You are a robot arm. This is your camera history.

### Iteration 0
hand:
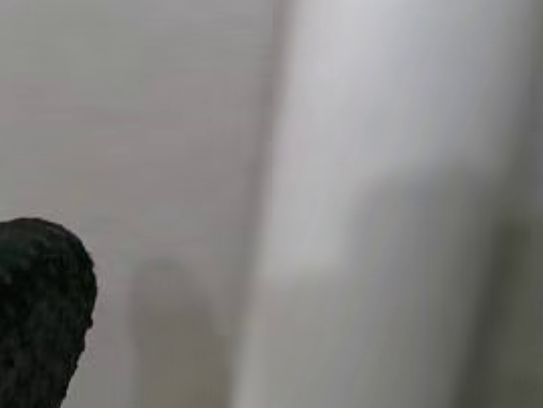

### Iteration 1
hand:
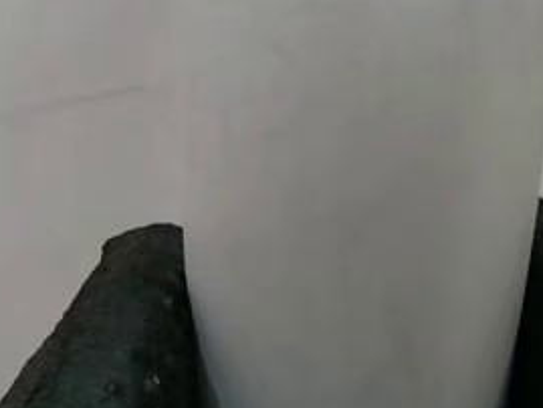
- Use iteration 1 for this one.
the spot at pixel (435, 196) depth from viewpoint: 63 mm.
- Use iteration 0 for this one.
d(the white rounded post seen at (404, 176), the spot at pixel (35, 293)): 66 mm.
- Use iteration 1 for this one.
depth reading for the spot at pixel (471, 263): 66 mm.
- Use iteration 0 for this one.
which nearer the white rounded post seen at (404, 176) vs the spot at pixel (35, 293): The spot at pixel (35, 293).
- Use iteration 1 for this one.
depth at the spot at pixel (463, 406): 71 mm.
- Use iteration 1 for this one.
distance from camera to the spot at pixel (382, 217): 62 mm.
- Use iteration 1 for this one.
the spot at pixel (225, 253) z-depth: 69 mm.
